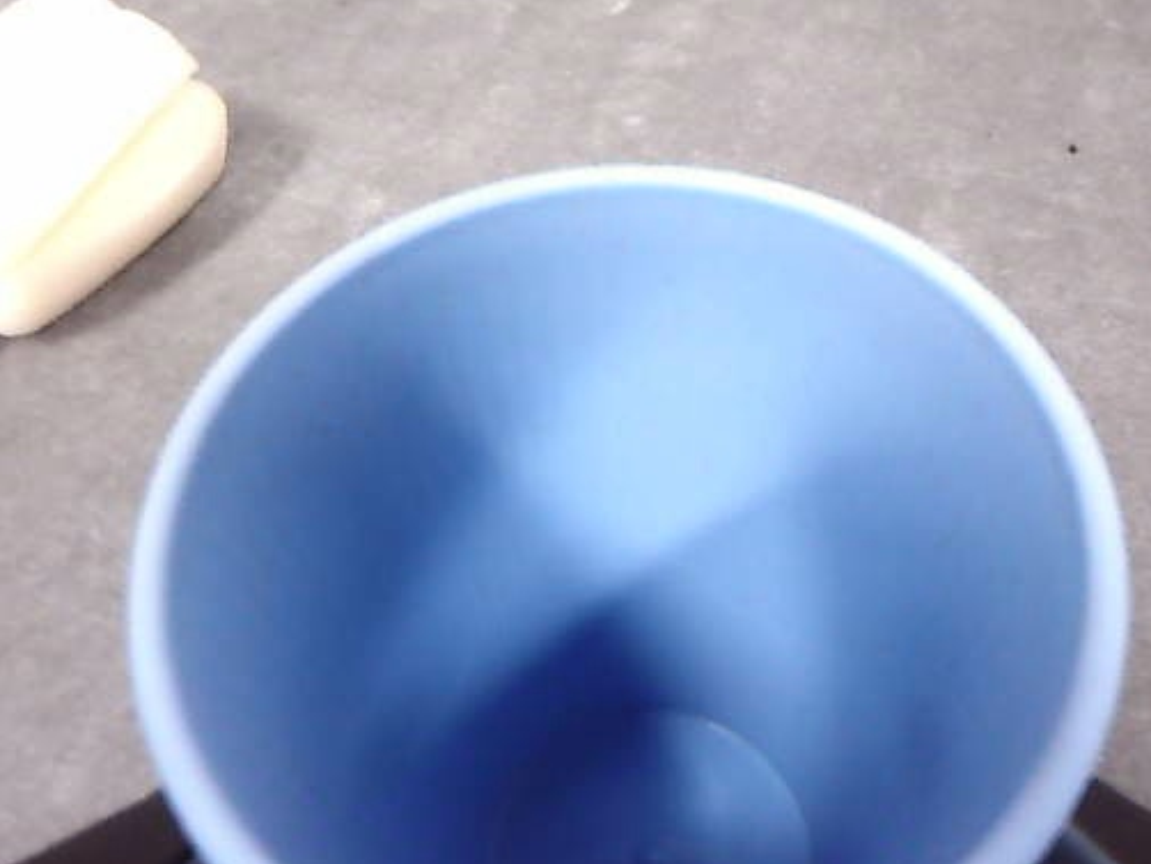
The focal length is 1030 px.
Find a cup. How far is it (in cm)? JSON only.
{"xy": [629, 562], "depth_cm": 13.7}
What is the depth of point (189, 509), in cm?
8.3
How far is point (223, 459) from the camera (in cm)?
8.8
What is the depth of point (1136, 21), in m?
0.299
